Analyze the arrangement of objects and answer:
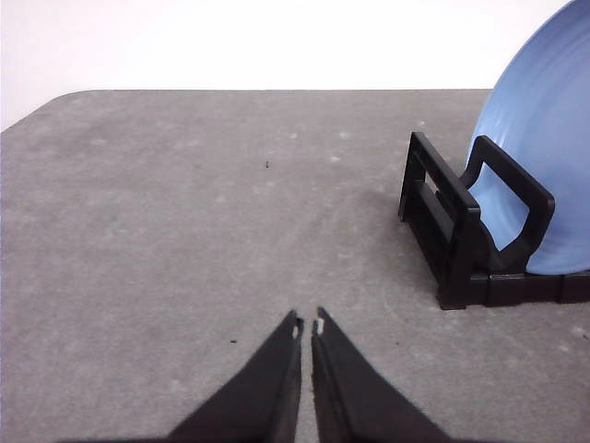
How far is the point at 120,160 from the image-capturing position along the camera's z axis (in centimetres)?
47.5

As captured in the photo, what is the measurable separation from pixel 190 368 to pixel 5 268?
0.603ft

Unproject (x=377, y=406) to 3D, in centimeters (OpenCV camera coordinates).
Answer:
(1.3, 3.4, 7.6)

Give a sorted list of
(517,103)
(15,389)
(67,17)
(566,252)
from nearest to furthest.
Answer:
(15,389) → (566,252) → (517,103) → (67,17)

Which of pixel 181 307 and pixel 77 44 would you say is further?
pixel 77 44

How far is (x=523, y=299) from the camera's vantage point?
0.285m

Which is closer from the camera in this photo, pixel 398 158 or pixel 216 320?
pixel 216 320

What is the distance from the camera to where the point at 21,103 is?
2.314 feet

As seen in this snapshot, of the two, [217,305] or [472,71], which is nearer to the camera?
[217,305]

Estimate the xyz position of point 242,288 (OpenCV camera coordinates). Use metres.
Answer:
(-0.046, 0.048, 0.299)

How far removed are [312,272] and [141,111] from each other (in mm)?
430

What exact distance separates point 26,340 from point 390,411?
0.878 feet

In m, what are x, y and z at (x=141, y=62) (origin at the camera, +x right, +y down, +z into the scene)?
(-0.264, -0.253, 0.674)

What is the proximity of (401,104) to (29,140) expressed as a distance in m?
0.503

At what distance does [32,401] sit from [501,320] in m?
0.280

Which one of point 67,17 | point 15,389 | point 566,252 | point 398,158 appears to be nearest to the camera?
point 15,389

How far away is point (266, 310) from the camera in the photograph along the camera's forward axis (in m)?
0.281

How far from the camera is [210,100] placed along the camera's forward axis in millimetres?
655

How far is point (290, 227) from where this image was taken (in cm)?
36.4

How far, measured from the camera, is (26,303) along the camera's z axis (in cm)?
28.7

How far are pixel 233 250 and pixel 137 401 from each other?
136mm

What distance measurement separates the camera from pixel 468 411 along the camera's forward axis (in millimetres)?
221

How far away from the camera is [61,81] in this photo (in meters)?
0.687
